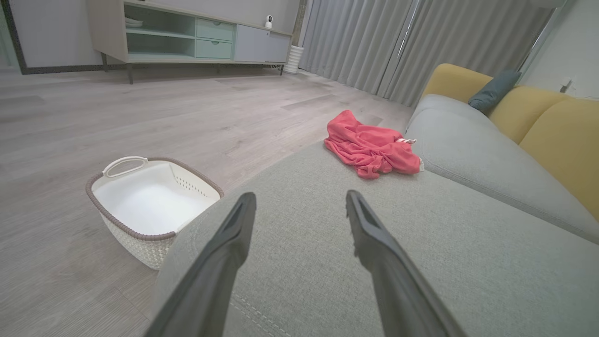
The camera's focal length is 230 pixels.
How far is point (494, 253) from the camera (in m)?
0.295
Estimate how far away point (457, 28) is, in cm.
292.6
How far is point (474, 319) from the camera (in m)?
0.218
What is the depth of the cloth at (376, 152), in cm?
46.9
